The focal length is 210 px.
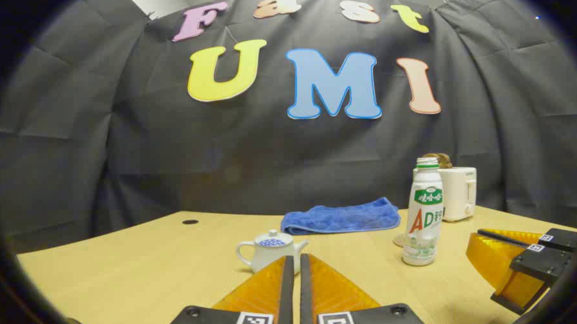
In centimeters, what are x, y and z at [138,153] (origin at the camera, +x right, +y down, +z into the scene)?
(-67.6, -4.9, 74.9)

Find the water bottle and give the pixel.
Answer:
(423, 212)

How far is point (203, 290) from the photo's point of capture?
247 millimetres

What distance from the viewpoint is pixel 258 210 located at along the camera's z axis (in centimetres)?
75.3

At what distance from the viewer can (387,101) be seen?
71.7cm

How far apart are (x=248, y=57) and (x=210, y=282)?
2.786ft

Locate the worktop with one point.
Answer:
(140, 280)

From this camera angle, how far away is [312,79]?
72.6cm

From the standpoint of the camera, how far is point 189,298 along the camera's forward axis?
217mm

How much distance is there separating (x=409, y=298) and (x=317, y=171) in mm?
581

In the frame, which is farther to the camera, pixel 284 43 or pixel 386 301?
pixel 284 43

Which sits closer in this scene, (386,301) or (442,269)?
(386,301)

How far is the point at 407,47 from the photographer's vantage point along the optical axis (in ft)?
2.297

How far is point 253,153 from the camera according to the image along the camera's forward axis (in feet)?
2.438

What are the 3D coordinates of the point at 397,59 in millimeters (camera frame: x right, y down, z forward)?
(468, -515, 708)

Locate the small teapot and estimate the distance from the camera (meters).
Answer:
(269, 250), 0.296 meters

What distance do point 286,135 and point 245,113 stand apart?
179 mm

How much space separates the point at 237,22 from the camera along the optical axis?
2.460 feet

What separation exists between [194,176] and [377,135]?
2.374ft

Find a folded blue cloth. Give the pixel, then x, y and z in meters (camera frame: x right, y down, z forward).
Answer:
(343,215), at (0.157, 0.178, 0.569)
